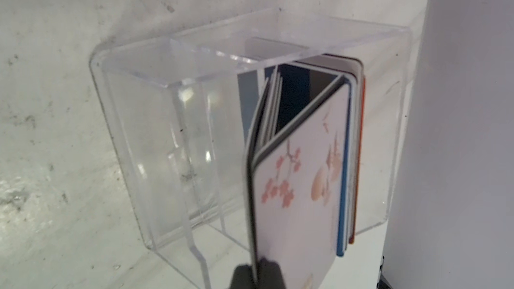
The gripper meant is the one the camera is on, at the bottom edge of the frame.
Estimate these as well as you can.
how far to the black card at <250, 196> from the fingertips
28 millimetres

